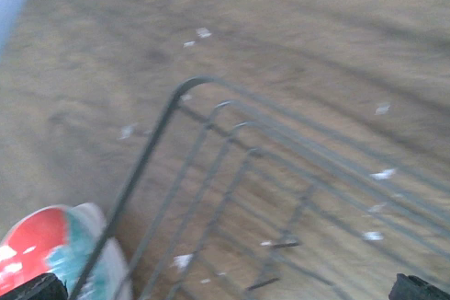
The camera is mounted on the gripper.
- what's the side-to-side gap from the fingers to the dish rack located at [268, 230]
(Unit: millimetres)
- 35 millimetres right
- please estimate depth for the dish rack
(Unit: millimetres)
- 307 millimetres
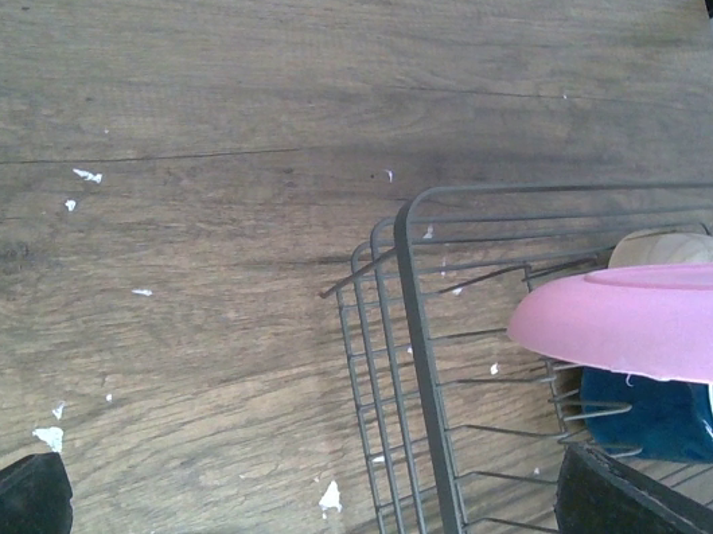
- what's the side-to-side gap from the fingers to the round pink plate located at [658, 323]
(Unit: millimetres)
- 133 millimetres right
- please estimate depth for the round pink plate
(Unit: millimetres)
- 200 millimetres
